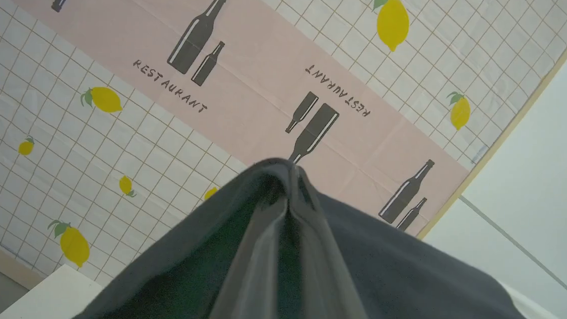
Q: What distance is the surface at <138, 179> from the camera at?
A: About 58.8 cm.
Q: need distance the surface at <376, 93> to the surface at <32, 28>
A: 80.8 cm or so.
Q: Straight-line distance, the surface at <424, 41> to the surface at <169, 62>?
A: Around 57.8 cm, point to point.
Q: From the camera, how far is the surface at <424, 41>?
A: Somewhere near 56.0 cm.
Q: what depth is the surface at <32, 28> at
A: About 51.9 cm from the camera.
Q: Please determine how far apart the surface at <363, 99> and the surface at <138, 179> are.
A: Roughly 57.1 cm in a straight line.
